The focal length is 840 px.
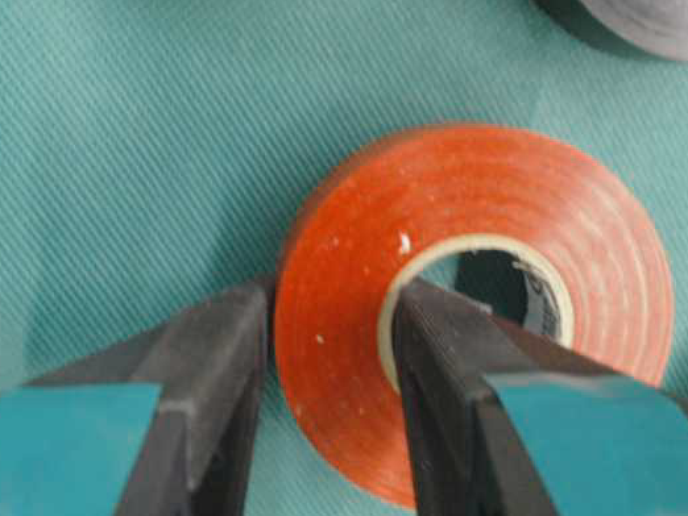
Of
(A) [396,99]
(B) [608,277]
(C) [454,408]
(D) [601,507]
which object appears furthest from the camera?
(A) [396,99]

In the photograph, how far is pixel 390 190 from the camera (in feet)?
0.446

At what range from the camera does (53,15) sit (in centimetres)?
14.9

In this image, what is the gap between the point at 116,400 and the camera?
8.7 centimetres

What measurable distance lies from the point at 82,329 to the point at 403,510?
7.9 cm

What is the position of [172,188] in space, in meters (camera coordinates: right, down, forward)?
(-0.033, -0.013, 0.160)

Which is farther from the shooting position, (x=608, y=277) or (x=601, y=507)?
(x=608, y=277)

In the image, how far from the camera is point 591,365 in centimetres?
10.9

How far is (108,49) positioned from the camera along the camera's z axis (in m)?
0.152

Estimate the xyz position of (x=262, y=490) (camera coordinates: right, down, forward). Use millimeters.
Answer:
(-17, 49, 176)

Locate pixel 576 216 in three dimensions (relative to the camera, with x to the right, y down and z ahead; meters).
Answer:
(0.038, -0.007, 0.139)

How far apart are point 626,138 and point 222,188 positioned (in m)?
0.082

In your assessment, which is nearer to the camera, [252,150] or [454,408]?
[454,408]

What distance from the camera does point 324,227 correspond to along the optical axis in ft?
0.448

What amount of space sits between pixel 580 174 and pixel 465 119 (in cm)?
3.5

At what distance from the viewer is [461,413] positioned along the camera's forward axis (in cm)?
9.4

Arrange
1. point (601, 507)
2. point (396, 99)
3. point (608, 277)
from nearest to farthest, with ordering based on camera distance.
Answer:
point (601, 507) < point (608, 277) < point (396, 99)

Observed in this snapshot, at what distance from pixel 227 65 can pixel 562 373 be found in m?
0.087

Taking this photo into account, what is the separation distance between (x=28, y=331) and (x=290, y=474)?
0.061 m

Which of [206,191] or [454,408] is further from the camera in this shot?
[206,191]

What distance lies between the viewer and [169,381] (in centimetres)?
10.0

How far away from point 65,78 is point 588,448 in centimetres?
11.5

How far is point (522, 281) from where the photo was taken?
0.571 feet
